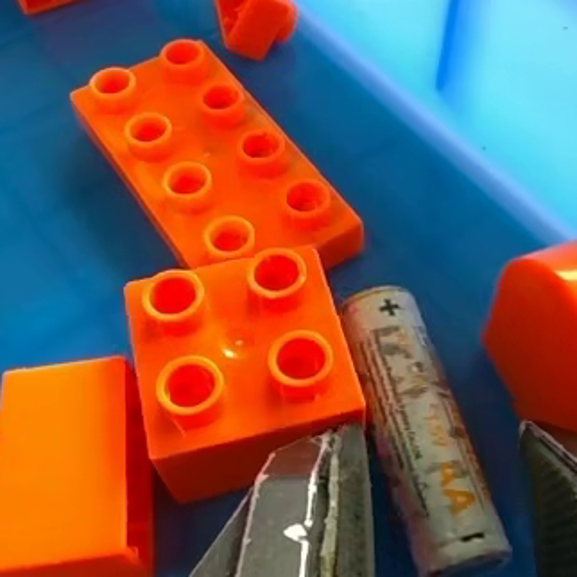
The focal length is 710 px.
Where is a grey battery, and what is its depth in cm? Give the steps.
Location: (418, 432)
Edges: (364, 290), (468, 571)
Apparent span = sqrt((468 - 364)^2 + (571 - 290)^2) = 300 px
Physical span ≈ 4.6 cm
Depth = focal length * physical span / apparent span = 710 * 4.6 / 300 = 10.9 cm
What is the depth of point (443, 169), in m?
0.140
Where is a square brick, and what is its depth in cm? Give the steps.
Location: (241, 357)
Edges: (140, 398), (345, 339)
Apparent span = sqrt((345 - 140)^2 + (398 - 339)^2) = 213 px
Physical span ≈ 3.0 cm
Depth = focal length * physical span / apparent span = 710 * 3.0 / 213 = 10.0 cm
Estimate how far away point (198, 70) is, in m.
0.138
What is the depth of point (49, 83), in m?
0.156
